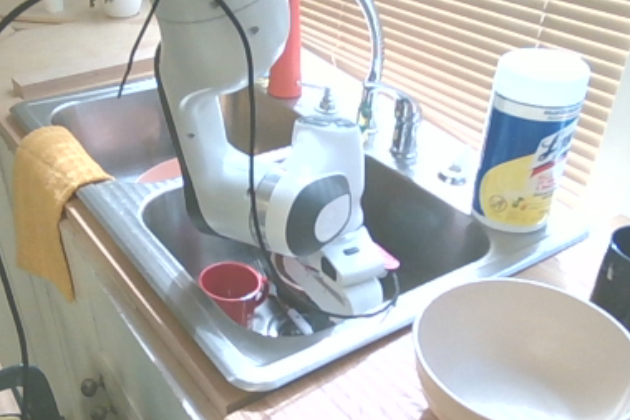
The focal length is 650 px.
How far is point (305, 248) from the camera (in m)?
0.681
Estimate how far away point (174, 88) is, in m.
0.590
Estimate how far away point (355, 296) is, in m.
0.758
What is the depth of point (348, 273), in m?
0.746
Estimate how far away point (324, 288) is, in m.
0.826
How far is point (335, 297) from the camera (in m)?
0.802
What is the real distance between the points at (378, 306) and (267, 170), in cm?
21.4
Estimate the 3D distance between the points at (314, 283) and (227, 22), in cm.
42.4
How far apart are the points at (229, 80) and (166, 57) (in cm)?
7.1
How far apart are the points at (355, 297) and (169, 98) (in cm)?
31.0
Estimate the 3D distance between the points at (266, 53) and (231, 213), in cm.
21.3
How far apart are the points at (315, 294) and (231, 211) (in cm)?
21.1
